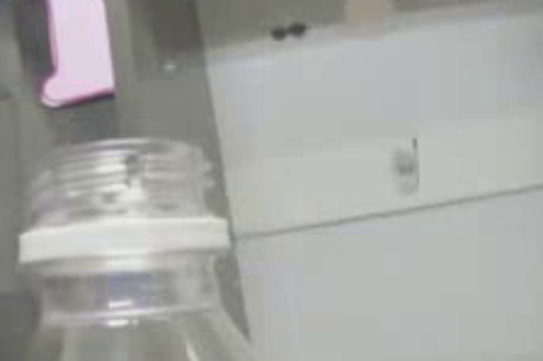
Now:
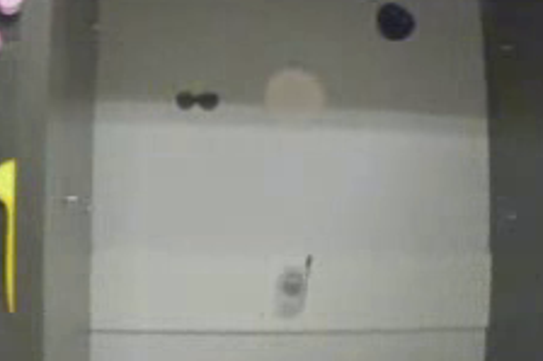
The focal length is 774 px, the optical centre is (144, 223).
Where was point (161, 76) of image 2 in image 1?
[253, 19]
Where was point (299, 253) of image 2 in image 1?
[404, 137]
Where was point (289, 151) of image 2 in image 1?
[376, 57]
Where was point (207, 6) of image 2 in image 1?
out of view
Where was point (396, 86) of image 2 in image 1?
out of view
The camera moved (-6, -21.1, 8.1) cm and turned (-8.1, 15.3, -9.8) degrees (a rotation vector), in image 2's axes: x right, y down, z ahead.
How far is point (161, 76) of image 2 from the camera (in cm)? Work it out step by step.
Match in image 1: (253, 19)
Lens distortion: too large to triangulate
Depth by eye ~ 72.3 cm
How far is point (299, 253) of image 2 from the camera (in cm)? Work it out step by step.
Match in image 1: (404, 137)
Lens distortion: too large to triangulate
Depth by eye ~ 71.3 cm
